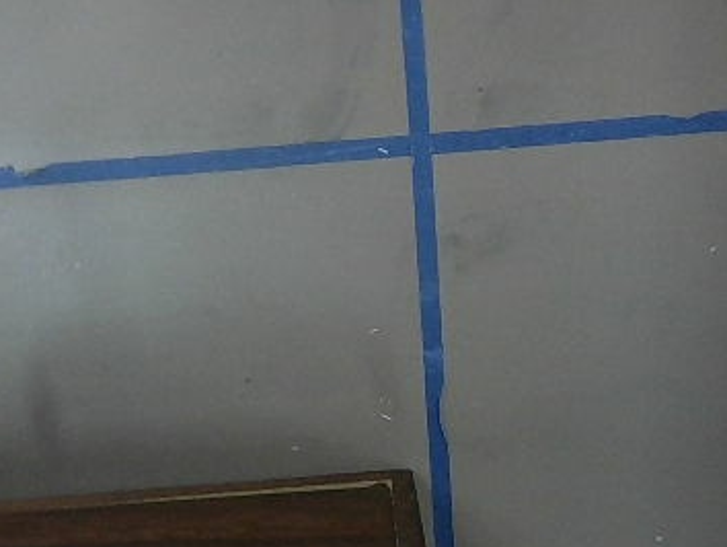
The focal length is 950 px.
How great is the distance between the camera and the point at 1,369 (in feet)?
1.531

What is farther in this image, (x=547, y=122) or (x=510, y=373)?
(x=510, y=373)

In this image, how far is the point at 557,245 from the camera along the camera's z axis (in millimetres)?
454

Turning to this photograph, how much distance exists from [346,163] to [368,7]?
0.072m

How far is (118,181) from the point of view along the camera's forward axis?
17.53 inches

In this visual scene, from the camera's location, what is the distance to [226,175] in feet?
1.460

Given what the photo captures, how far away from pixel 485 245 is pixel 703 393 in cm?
13.4

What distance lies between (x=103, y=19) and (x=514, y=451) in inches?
11.24

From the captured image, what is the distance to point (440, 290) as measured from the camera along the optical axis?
459 mm

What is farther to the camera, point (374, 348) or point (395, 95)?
point (374, 348)

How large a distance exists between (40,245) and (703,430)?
0.338 metres

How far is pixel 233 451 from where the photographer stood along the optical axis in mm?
478

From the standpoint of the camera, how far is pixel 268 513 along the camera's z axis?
0.447m

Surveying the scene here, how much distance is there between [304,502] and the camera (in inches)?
17.87

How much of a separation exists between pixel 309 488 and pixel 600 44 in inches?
9.97

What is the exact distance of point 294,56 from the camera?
1.417ft

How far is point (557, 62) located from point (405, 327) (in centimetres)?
14.5

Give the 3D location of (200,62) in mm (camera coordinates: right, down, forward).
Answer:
(-75, -96, 432)

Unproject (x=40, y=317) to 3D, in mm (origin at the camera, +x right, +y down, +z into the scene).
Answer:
(-155, 21, 461)

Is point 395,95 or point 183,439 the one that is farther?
point 183,439

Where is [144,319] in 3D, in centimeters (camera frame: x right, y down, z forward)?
(-10.5, 2.2, 46.1)
